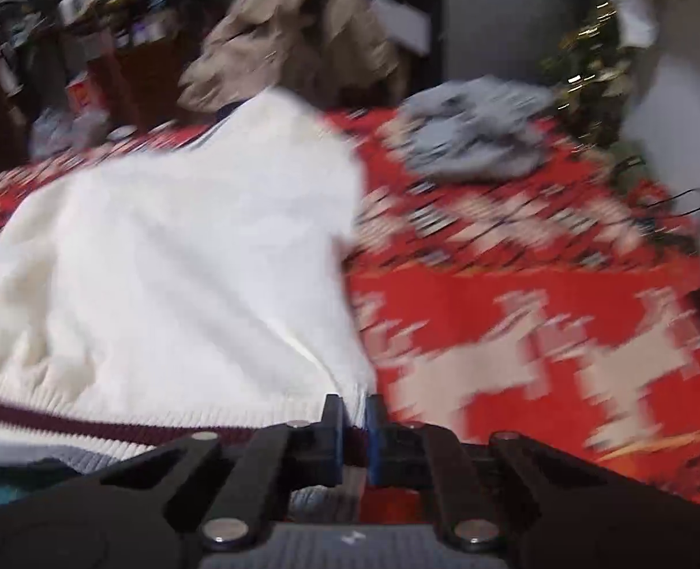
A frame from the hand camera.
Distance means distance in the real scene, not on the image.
From pixel column 59, row 92 to pixel column 512, row 278 it is 274 centimetres.
Between pixel column 59, row 92 and pixel column 495, row 64, the greater distance from the camera belongs to pixel column 59, row 92.
Relative to the camera, pixel column 629, row 321 sits at a depth of 24 centimetres.
In this image, the depth of pixel column 455, row 304 is roughly 27 centimetres.
Looking through the camera, pixel column 360, row 64 is about 112 centimetres away.
